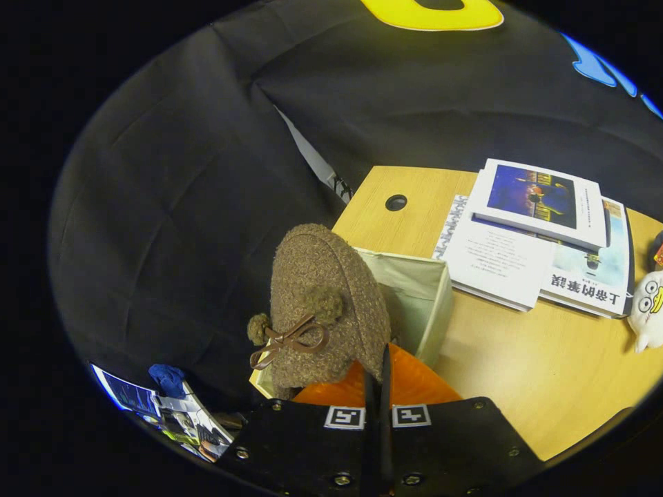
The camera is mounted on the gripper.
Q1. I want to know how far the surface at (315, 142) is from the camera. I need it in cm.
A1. Around 76.9 centimeters.

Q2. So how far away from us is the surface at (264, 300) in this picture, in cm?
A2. Around 90.3 centimeters.

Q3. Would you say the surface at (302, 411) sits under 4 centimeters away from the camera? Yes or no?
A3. No.

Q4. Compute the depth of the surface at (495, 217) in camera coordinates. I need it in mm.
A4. Around 284 millimeters.

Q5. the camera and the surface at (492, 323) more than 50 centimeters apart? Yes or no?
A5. No.

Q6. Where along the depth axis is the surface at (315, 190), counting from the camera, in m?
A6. Around 0.919 meters.

